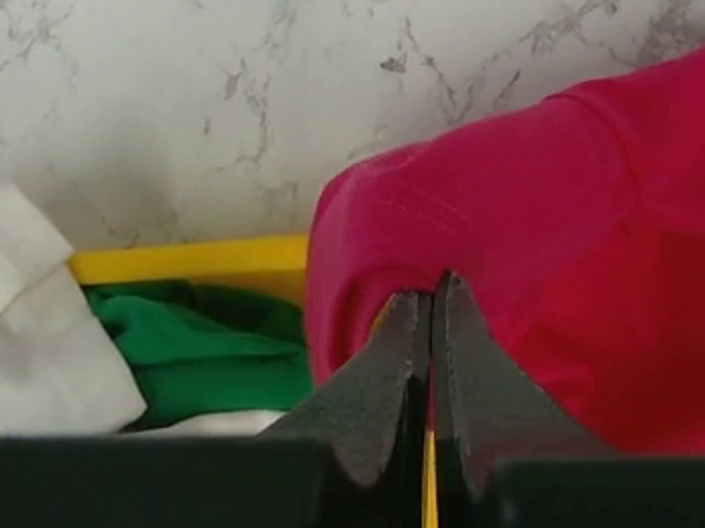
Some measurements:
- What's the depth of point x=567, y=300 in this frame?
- 29.2 cm, roughly.
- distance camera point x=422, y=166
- I'd say 19.9 cm.
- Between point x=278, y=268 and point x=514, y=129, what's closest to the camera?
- Point x=514, y=129 is closer.
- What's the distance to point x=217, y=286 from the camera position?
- Close to 30.7 cm.
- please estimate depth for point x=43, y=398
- I'd say 27.8 cm.
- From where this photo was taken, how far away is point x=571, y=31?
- The camera is 31.8 cm from point x=571, y=31.
